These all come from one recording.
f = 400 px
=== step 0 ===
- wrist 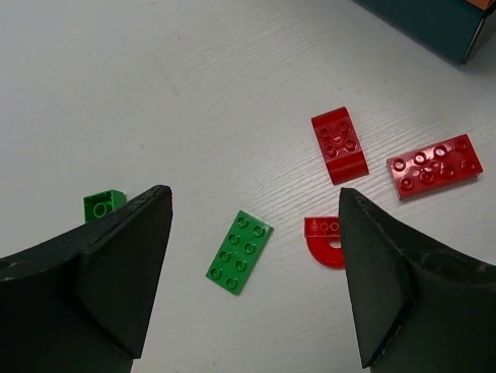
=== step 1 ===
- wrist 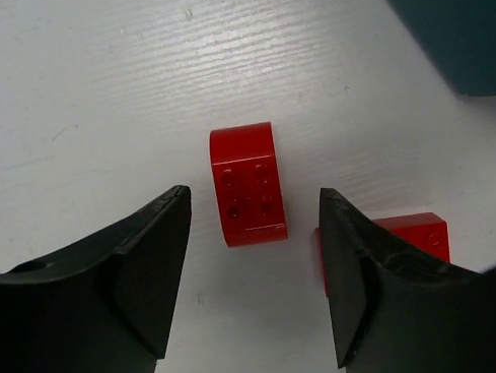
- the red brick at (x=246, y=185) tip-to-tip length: 2.4 inches
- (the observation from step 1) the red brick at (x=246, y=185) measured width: 1.2 inches
